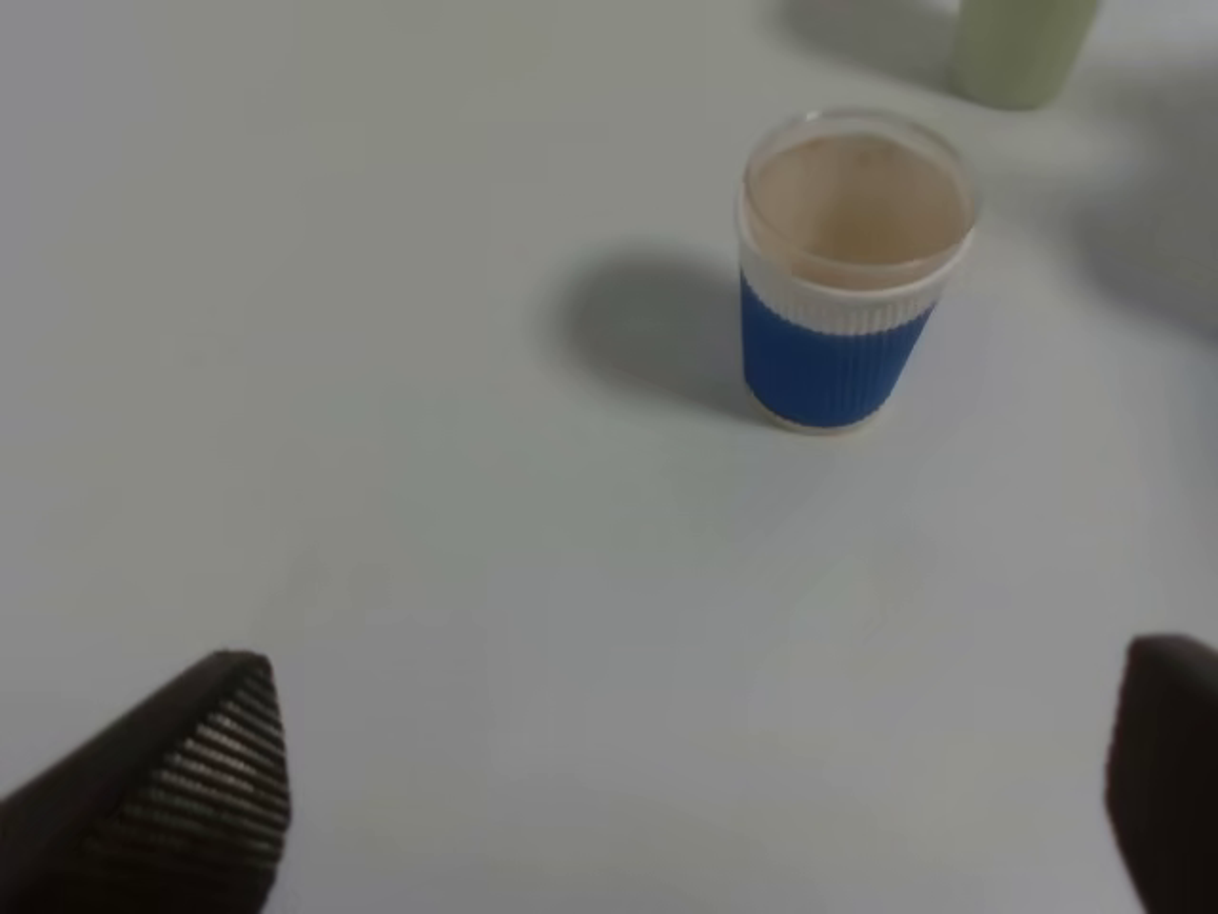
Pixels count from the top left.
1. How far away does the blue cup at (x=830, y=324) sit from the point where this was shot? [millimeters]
The camera is 228 millimeters from the blue cup at (x=830, y=324).
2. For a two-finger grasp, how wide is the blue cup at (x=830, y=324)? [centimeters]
About 4 centimeters across.
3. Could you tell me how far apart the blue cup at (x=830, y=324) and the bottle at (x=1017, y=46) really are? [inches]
About 5 inches.
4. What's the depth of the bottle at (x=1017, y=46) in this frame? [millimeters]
Close to 305 millimeters.
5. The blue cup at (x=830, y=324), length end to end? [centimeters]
7 centimeters.
